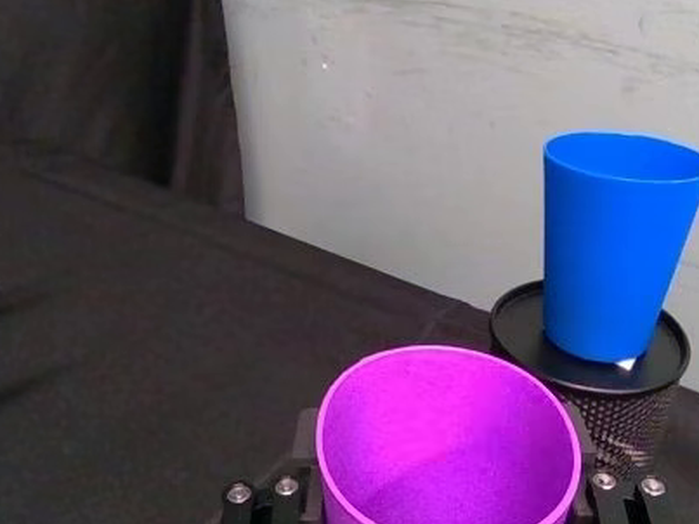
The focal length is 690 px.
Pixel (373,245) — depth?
Approximately 36.9 inches.

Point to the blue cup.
(616,243)

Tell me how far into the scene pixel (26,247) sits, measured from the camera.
Approximately 22.5 inches.

